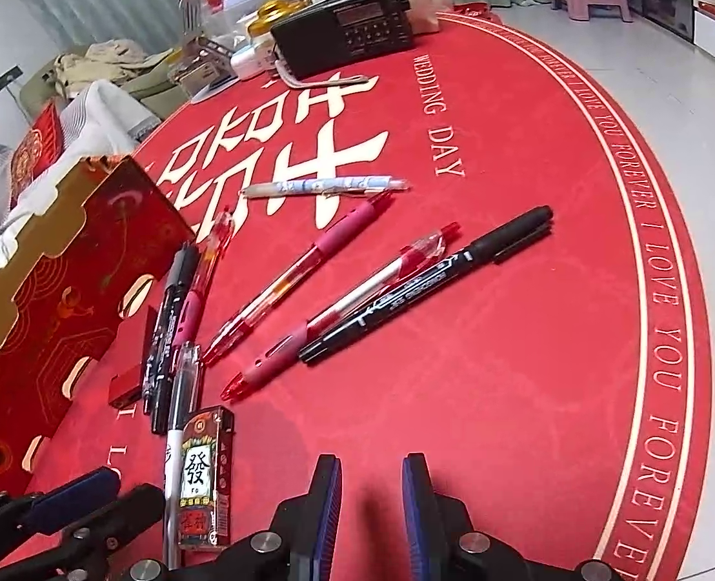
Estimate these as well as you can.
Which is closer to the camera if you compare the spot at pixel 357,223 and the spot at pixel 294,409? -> The spot at pixel 294,409
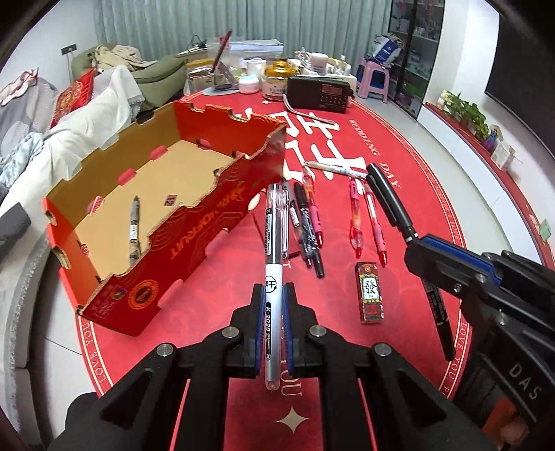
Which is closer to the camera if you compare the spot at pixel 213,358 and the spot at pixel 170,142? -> The spot at pixel 213,358
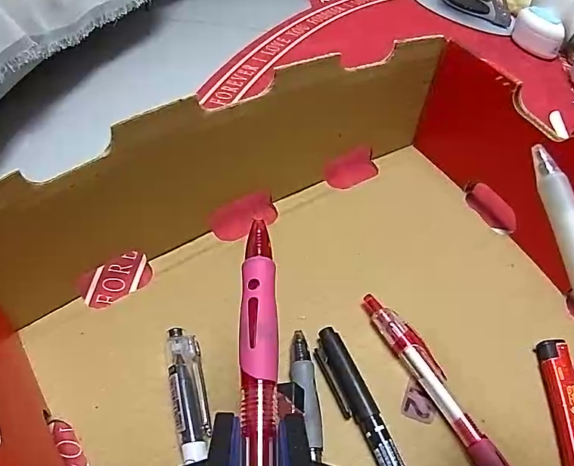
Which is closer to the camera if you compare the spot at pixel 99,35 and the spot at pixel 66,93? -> The spot at pixel 66,93
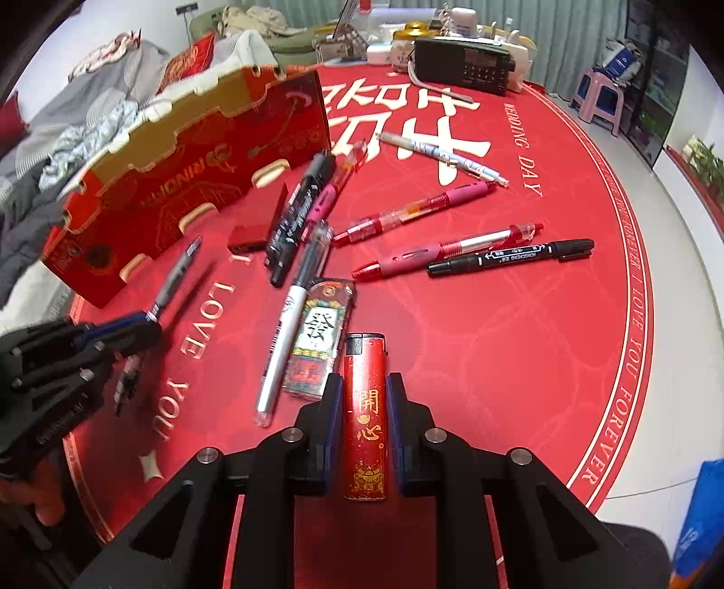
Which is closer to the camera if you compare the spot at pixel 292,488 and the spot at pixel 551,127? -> The spot at pixel 292,488
